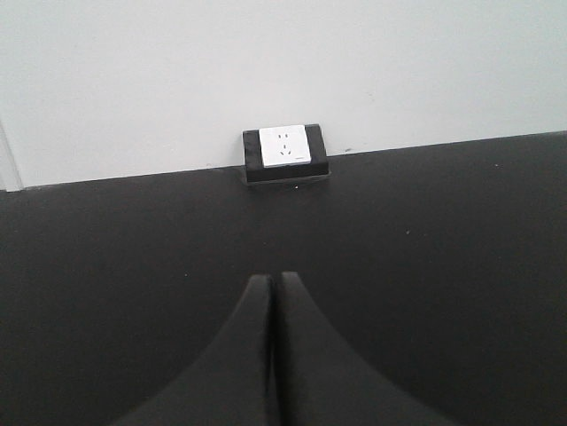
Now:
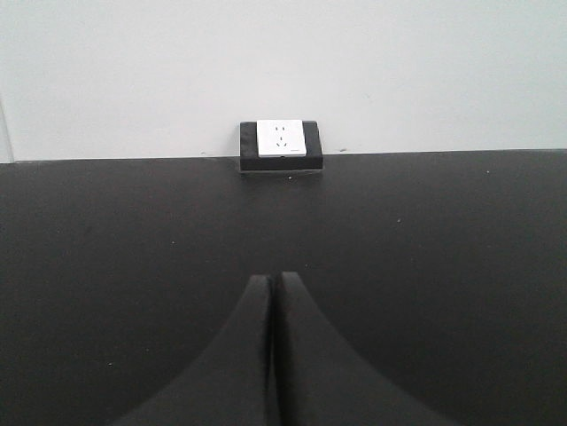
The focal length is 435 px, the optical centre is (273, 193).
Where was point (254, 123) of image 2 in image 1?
[257, 132]
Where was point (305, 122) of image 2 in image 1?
[307, 127]
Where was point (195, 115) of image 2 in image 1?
[197, 128]
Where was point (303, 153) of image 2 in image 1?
[308, 160]
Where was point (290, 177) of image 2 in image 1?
[296, 186]
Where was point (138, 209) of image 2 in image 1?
[150, 234]
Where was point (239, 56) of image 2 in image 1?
[236, 66]
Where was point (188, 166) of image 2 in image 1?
[194, 180]
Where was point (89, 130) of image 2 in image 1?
[93, 150]
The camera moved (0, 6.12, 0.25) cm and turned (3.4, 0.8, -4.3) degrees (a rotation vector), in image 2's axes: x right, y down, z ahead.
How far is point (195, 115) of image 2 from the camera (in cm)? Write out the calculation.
Same point in image 1: (197, 128)
Lens distortion: small
Corrected for the turn = (197, 128) rotated by (-3.4, -0.8, 4.3) degrees = (195, 148)
Disparity in y = 148 - 115 = 33 px
Pixels from centre = 148 - 193 = -45 px
Depth = (focal length * move down - pixels from centre * move ahead) / disparity = (435 * 6.12 - (-45) * 0.25) / 33 = (2662.2 - (-11.25)) / 33 = 2673.45 / 33 = 81.0 cm
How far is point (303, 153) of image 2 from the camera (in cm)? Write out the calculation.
Same point in image 1: (308, 160)
Lens distortion: small
Corrected for the turn = (308, 160) rotated by (-3.4, -0.8, 4.3) degrees = (303, 188)
Disparity in y = 188 - 153 = 35 px
Pixels from centre = 188 - 193 = -5 px
Depth = (focal length * move down - pixels from centre * move ahead) / disparity = (435 * 6.12 - (-5) * 0.25) / 35 = (2662.2 - (-1.25)) / 35 = 2663.45 / 35 = 76.1 cm
